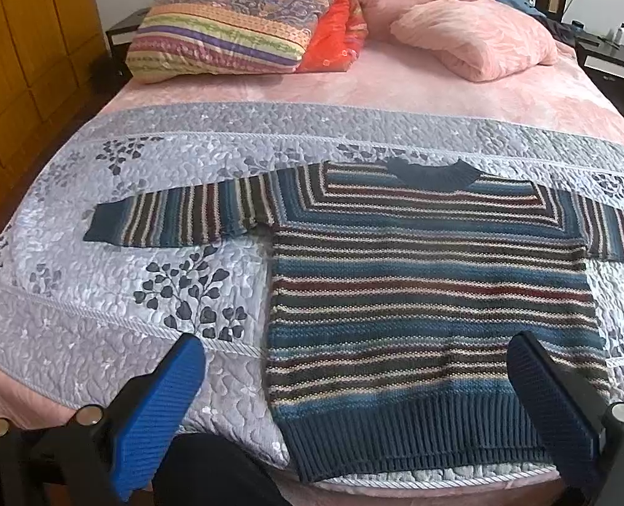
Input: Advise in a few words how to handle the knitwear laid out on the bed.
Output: grasp gently, avoid snagging or stretching
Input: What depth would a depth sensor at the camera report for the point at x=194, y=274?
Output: Around 58.0 centimeters.
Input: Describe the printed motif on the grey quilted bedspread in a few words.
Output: dark leafy sprigs
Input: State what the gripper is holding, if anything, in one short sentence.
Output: The gripper is not holding anything.
